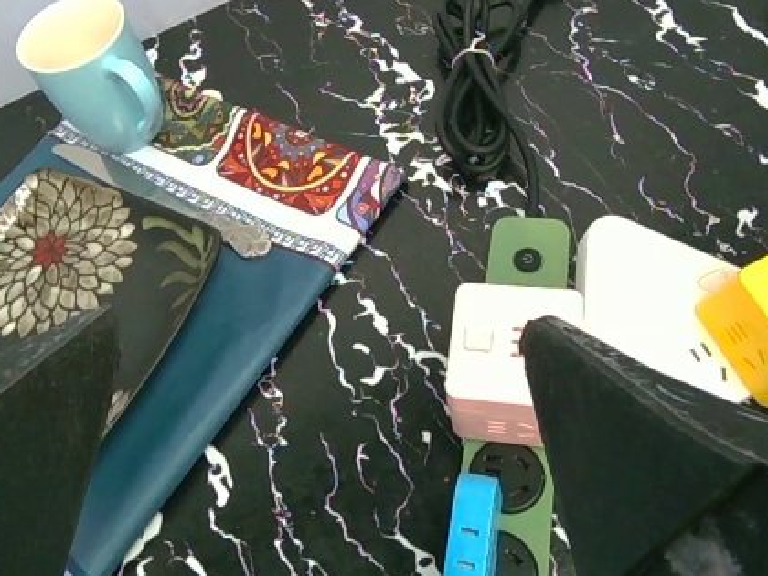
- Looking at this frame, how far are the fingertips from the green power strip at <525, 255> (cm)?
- Estimated at 29.1cm.
